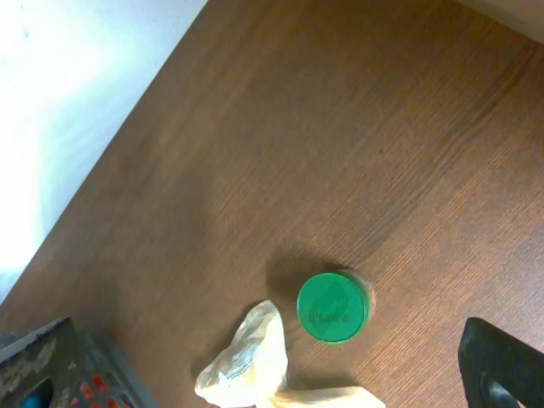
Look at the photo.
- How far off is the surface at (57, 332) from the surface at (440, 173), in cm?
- 39.7 cm
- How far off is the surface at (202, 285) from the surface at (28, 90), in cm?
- 32.7 cm
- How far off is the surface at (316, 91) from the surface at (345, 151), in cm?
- 8.9 cm
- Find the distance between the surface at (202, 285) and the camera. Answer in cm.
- 49.6 cm
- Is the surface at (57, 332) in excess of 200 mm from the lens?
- no
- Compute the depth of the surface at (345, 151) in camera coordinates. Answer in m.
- 0.444 m
